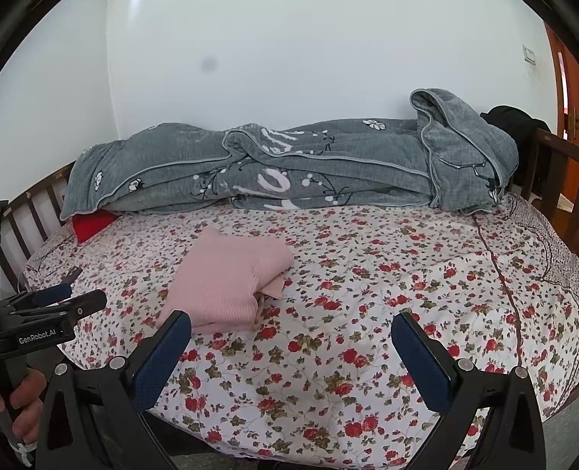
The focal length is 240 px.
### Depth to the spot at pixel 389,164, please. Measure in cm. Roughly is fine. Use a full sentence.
The distance from the camera to the spot at pixel 389,164 is 57 centimetres.

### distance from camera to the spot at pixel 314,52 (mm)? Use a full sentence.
From the viewpoint of this photo, the spot at pixel 314,52 is 710 millimetres away.

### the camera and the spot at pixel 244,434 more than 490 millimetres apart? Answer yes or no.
No.

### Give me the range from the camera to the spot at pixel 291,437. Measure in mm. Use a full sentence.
Along the camera's viewing axis, the spot at pixel 291,437 is 204 millimetres out.

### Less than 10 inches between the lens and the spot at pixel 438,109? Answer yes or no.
No.

